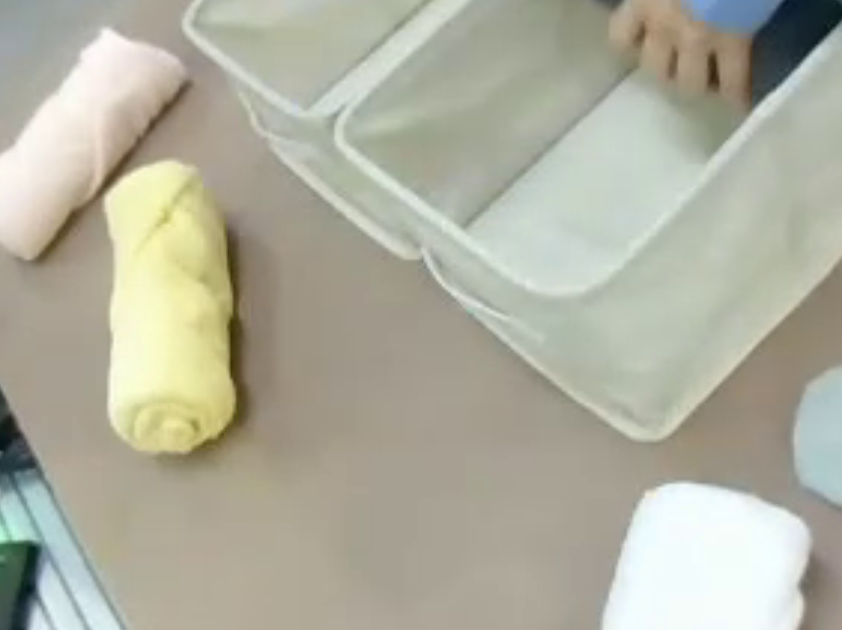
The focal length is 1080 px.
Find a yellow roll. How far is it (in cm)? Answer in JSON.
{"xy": [168, 386], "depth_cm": 66.2}
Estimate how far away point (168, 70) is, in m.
0.924
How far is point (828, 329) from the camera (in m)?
0.569
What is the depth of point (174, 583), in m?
0.677
